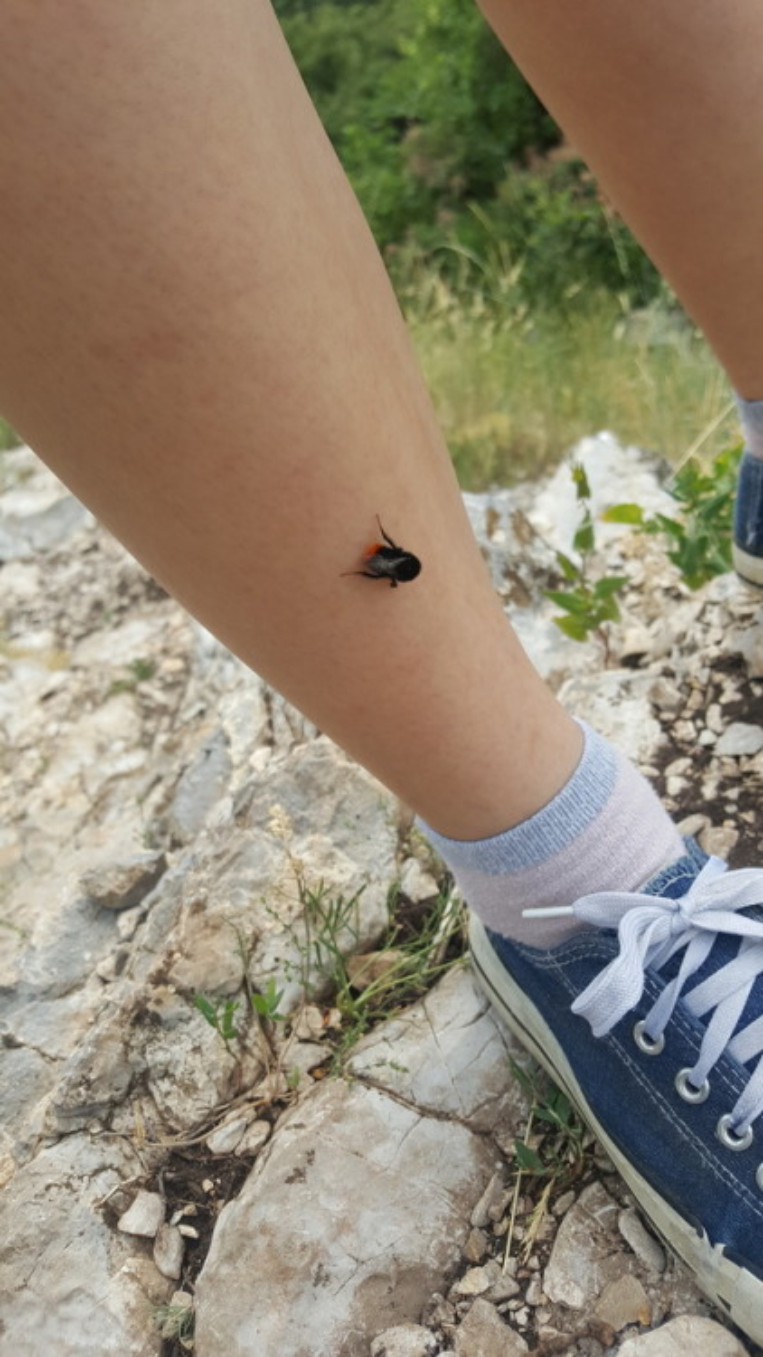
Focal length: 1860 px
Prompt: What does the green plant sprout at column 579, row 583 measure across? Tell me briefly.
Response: Looks like 4.5 centimetres.

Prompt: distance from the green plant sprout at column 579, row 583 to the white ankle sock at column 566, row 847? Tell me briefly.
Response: Estimated: 37.8 centimetres.

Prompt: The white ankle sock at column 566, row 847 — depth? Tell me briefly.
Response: Around 71.7 centimetres.

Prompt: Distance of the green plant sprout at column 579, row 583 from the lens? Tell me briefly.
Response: 107.3 centimetres from the camera.

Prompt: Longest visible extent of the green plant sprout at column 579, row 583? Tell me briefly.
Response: Approximately 11.1 centimetres.

